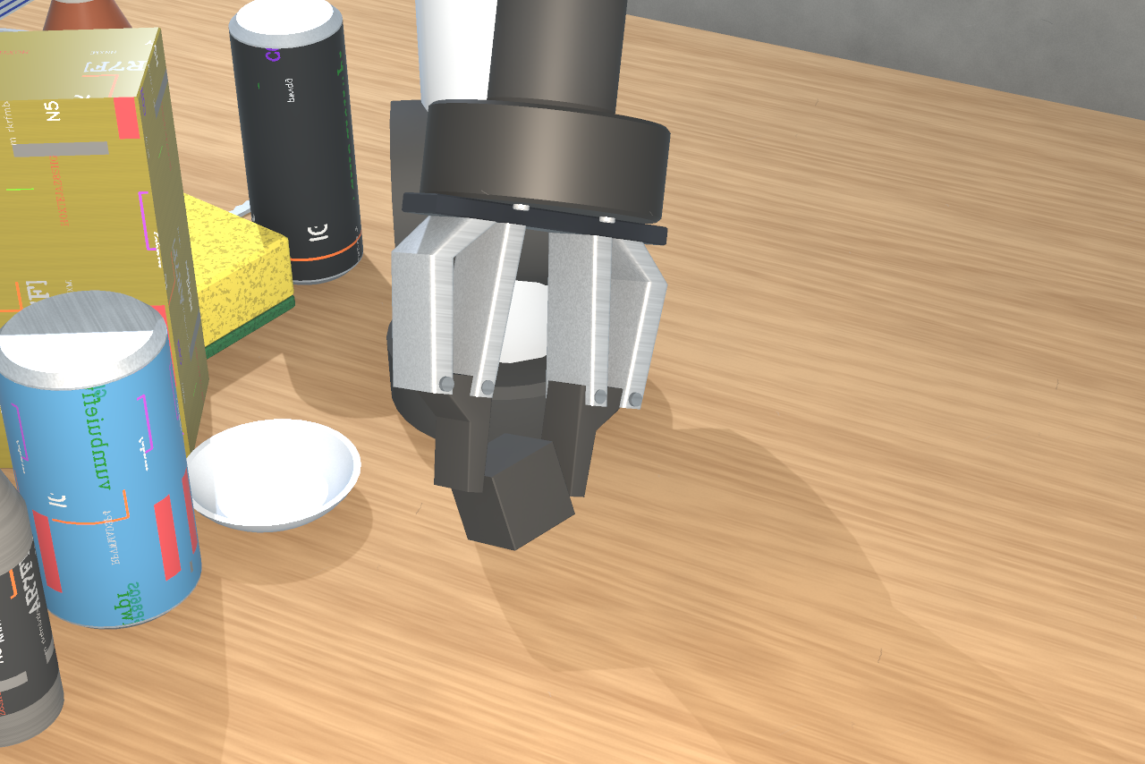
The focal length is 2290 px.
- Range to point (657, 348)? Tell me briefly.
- Looking through the camera, point (657, 348) is about 106.6 cm away.
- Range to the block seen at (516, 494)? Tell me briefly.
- Looking through the camera, the block seen at (516, 494) is about 69.9 cm away.
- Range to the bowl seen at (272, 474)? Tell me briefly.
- Looking through the camera, the bowl seen at (272, 474) is about 98.4 cm away.
